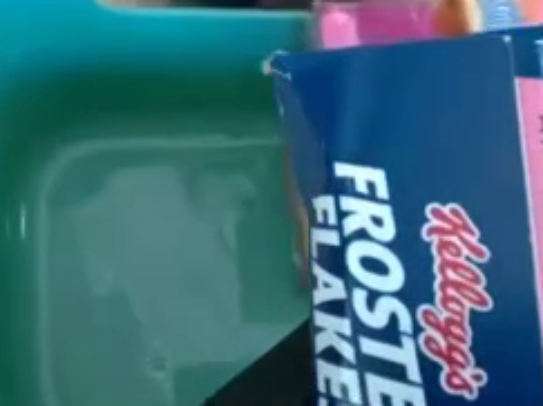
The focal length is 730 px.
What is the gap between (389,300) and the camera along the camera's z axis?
0.236ft

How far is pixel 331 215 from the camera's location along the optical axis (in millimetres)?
76

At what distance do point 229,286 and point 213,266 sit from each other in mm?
11

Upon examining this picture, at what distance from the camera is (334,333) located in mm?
75

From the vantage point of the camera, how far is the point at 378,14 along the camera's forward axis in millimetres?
239

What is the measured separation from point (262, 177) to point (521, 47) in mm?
273

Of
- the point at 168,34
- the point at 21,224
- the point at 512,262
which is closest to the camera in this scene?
the point at 512,262

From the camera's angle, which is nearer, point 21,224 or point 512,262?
point 512,262

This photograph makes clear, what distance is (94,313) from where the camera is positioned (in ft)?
1.03

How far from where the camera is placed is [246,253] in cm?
32.9

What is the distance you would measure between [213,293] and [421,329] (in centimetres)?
25.6

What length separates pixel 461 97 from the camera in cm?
7.2

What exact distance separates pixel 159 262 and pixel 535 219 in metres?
0.27

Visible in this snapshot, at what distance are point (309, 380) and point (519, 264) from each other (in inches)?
1.09

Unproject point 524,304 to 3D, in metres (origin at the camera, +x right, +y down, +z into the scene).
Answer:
(0.024, 0.010, 0.067)

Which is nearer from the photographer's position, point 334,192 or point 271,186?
point 334,192

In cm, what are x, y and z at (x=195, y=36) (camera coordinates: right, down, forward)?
(-2.7, -6.2, 28.1)

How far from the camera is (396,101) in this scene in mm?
74

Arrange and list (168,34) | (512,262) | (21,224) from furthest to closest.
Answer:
(21,224) > (168,34) > (512,262)

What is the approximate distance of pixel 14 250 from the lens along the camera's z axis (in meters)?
0.31

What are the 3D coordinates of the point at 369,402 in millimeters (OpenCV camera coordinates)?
(10, 20, 72)

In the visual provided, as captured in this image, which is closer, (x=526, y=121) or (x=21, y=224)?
(x=526, y=121)

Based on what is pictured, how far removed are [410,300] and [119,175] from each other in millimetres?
275
